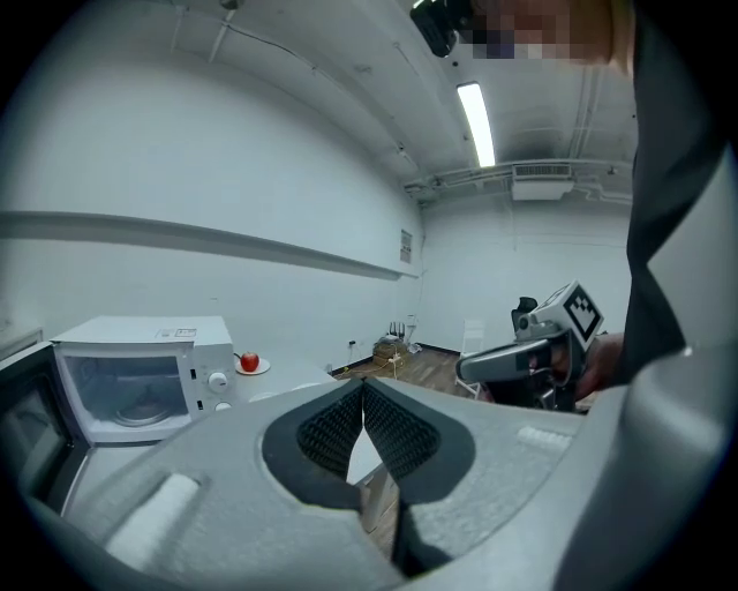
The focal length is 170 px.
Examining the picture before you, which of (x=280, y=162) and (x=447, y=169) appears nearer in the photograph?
(x=280, y=162)

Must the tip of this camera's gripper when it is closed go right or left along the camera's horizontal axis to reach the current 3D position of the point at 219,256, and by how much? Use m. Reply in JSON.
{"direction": "left", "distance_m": 1.126}

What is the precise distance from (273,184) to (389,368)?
102.44 inches

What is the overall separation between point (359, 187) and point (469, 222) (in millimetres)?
2314

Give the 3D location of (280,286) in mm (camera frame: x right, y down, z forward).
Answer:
(-784, -53, 1523)

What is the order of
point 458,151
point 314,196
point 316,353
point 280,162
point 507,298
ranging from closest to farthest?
point 280,162 < point 314,196 < point 316,353 < point 458,151 < point 507,298

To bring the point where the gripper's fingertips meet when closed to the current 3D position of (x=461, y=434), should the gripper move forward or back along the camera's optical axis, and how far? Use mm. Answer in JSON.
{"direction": "back", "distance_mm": 65}

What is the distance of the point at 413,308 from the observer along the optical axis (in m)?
3.466

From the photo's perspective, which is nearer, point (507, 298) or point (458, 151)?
point (458, 151)

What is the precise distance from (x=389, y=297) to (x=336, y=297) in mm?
1143

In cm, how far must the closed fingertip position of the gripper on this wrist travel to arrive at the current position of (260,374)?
74.3

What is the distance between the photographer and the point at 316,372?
0.720m

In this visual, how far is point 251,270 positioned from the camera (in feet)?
4.297

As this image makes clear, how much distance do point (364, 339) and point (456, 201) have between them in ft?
10.711

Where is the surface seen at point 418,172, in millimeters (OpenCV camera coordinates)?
(839, -1924, 2417)

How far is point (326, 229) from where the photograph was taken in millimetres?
1721

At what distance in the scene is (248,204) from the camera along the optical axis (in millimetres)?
1120

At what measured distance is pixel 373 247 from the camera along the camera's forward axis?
2329 mm

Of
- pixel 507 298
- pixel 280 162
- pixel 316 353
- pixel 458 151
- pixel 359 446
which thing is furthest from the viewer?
pixel 507 298

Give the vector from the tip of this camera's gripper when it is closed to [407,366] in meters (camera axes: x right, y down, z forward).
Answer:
(0.638, 1.087, 2.421)

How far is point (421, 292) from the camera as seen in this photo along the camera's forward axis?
354.0cm

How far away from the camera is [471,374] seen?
0.167 metres

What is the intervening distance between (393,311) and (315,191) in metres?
2.217

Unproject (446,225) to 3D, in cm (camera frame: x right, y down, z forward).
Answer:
(166.6, -137.5, 327.1)

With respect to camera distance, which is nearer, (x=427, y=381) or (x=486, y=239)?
(x=427, y=381)

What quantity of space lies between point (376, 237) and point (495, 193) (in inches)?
100.92

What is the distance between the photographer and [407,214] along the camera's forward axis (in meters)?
3.068
